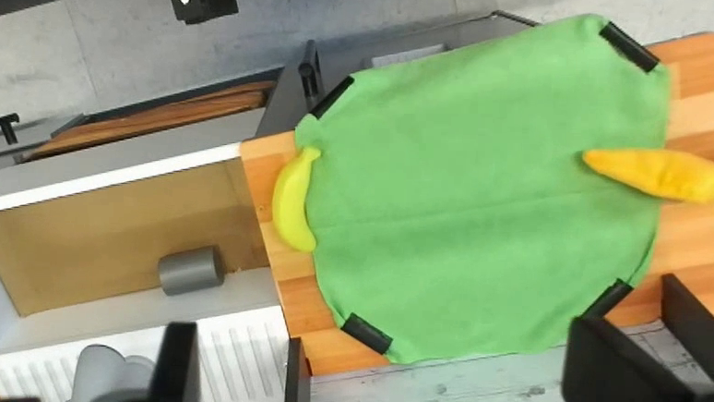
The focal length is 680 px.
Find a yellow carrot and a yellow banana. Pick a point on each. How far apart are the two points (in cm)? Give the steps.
Yellow carrot: at (664, 173), depth ≈ 52.7 cm
Yellow banana: at (293, 200), depth ≈ 56.8 cm
Offset in the image plane ≈ 28.8 cm
Depth offset = 56.8 - 52.7 = 4.1 cm
Distance = √(offset in the image plane² + depth offset²) = √(28.8² + 4.1²) = 29.1 cm
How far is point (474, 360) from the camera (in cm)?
62.9
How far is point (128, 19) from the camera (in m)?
1.145
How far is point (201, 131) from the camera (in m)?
0.706
